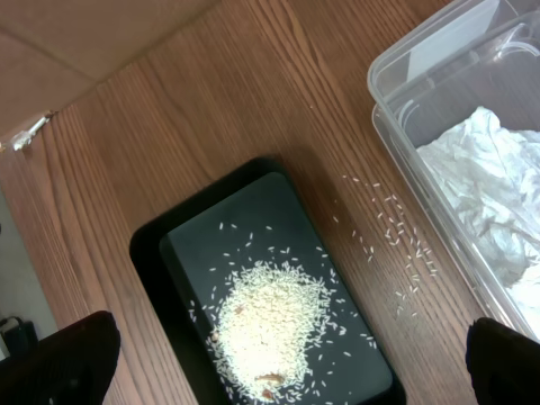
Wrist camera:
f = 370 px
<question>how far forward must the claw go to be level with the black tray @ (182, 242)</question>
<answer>roughly 28 centimeters</answer>
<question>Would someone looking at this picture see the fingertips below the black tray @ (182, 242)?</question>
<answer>yes</answer>
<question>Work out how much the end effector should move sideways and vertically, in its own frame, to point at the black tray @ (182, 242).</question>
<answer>13 centimeters to the left / 15 centimeters down</answer>
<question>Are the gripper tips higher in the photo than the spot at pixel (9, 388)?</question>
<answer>yes</answer>
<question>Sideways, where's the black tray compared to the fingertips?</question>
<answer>13 centimeters to the left</answer>
